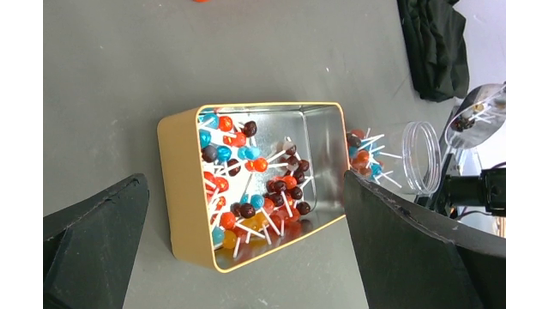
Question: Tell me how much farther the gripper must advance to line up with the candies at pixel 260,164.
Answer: Roughly 10.3 centimeters ahead of the tips.

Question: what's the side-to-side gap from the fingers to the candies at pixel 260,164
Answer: Estimate: 1.5 centimeters to the right.

